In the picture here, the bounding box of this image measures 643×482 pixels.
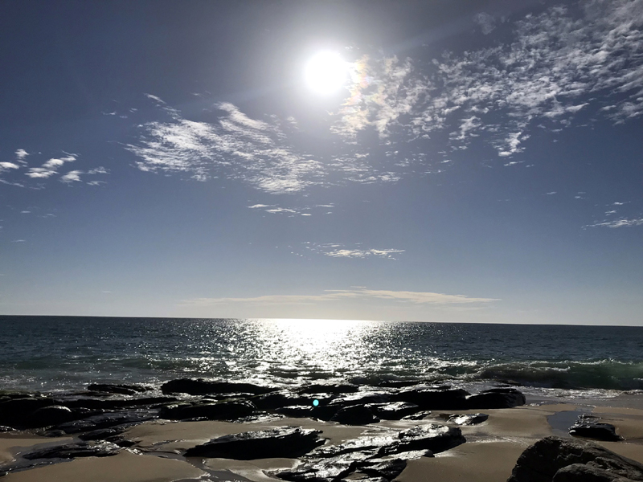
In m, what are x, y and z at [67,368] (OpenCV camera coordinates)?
(-18.91, 9.47, 31.36)

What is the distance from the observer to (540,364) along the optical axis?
3828 cm

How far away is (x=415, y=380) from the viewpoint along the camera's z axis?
2747cm

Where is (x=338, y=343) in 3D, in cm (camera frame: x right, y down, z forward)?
(321, 1901, 7825)

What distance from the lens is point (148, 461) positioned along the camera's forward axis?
9695 mm

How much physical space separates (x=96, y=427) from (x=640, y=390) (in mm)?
30427

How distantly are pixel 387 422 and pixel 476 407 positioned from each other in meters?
5.48

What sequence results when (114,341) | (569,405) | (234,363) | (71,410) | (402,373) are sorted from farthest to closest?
(114,341) > (234,363) > (402,373) > (569,405) > (71,410)

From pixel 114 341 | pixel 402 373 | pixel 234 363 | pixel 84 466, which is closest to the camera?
pixel 84 466

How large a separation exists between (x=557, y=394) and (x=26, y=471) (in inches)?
981

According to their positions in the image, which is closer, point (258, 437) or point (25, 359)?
point (258, 437)

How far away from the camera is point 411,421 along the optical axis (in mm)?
15070

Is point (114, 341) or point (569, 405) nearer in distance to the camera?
point (569, 405)

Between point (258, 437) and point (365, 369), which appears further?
point (365, 369)

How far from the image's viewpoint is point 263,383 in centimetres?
2447

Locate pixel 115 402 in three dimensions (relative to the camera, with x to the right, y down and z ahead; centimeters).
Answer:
(-850, 668, 1739)

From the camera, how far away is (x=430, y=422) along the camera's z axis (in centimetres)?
1475

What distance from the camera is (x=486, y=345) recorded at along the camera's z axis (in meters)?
67.2

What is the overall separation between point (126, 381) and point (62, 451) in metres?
17.6

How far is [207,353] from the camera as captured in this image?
167 feet

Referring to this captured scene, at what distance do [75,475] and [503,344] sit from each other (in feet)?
239

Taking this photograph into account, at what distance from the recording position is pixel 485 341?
78.3 m

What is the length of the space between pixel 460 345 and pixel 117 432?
61.8 metres
